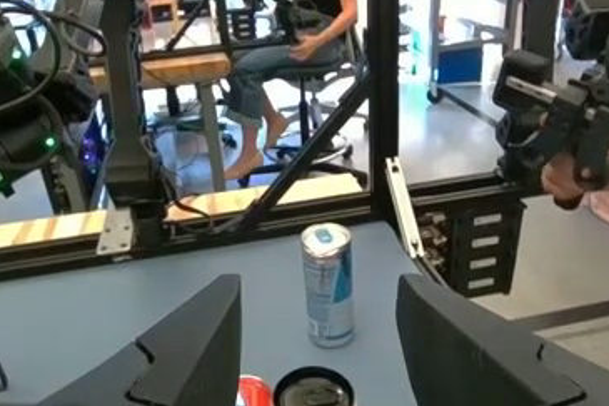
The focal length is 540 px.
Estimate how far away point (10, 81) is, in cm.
43.6
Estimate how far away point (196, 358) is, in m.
0.070
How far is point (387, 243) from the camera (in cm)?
77.3
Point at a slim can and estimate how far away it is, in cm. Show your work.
Pixel: (327, 238)
Opposite edges: (325, 224), (330, 346)
Size in pixels = √((330 - 325)² + (346 - 224)²) = 122 px
True size ≈ 13.8 cm
Distance = focal length · true size / size in pixels = 540 · 13.8 / 122 = 61.1 cm
